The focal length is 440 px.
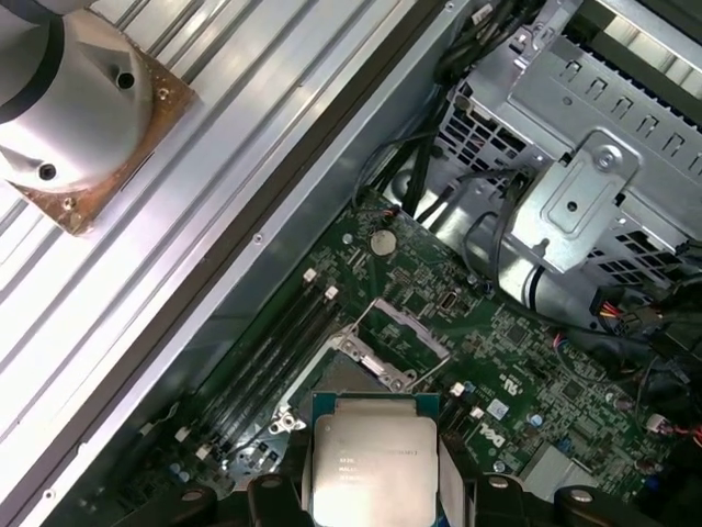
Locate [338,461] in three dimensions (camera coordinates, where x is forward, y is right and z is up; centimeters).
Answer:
(14.5, -0.4, -6.5)

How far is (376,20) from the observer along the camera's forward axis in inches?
14.80

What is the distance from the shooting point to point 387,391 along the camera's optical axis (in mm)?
322

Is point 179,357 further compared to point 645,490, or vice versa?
point 645,490

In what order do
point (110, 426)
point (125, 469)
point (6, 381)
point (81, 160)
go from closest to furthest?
1. point (110, 426)
2. point (125, 469)
3. point (81, 160)
4. point (6, 381)

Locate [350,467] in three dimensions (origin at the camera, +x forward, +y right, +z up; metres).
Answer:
(0.144, 0.000, -0.066)

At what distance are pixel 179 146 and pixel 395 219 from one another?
19.4 centimetres

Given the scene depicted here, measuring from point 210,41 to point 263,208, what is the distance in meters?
0.268

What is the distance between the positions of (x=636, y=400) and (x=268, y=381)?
27.6 cm

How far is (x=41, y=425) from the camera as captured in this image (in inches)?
13.76

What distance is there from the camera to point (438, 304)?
33.3 centimetres

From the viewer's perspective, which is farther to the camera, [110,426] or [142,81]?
[142,81]

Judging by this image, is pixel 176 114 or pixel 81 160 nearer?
pixel 81 160

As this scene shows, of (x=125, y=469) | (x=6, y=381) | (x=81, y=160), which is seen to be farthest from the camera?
(x=6, y=381)

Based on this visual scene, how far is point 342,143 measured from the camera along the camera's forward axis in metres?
0.192

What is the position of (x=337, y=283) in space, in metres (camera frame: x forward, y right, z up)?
(0.336, -0.011, -0.012)

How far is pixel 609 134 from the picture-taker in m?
0.260

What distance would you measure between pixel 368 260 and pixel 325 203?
2.94 inches

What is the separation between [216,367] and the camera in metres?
0.331

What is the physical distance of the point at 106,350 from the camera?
1.159 ft

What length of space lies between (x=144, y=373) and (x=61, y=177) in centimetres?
23.6

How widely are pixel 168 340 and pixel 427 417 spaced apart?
0.366 feet

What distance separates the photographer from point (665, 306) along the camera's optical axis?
249 millimetres
